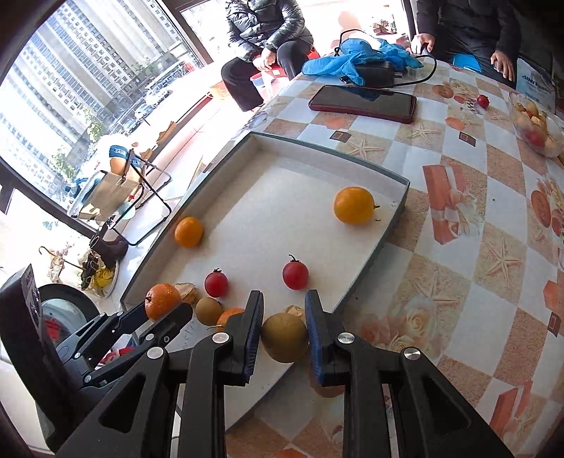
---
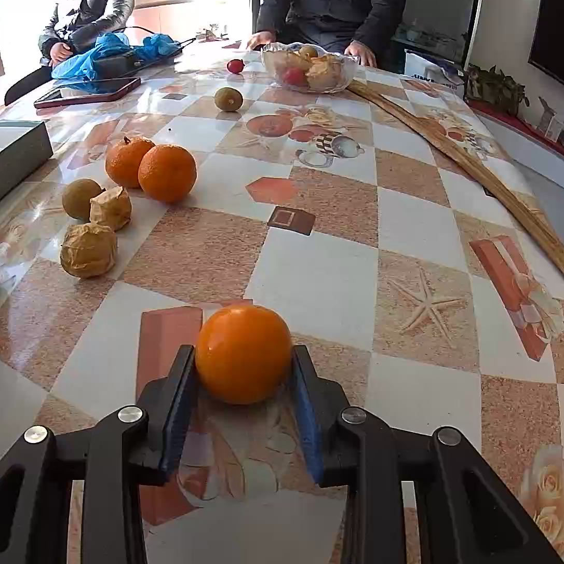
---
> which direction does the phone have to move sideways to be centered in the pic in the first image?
left
